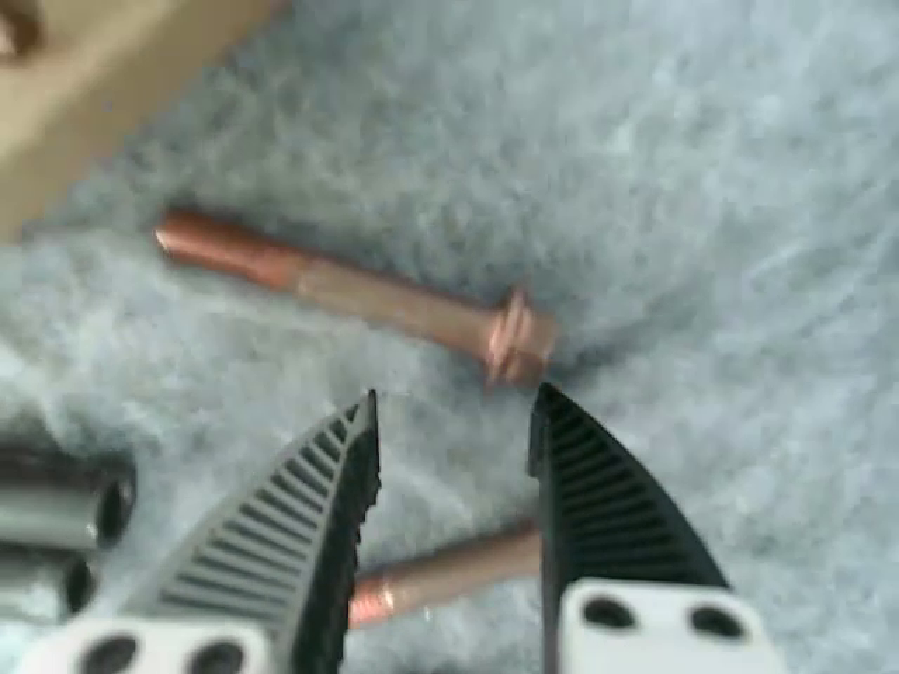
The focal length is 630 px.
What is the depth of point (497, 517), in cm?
14.2
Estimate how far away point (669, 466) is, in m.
0.136
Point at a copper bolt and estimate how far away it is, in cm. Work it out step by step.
Position in the image: (353, 291)
Opposite edges: (176, 209), (551, 353)
Span in pixels = sqrt((551 - 176)^2 + (353 - 209)^2) = 402 px
Actual span: about 8.2 cm
Distance = focal length * actual span / span in pixels = 630 * 8.2 / 402 = 12.9 cm
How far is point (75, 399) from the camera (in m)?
0.143
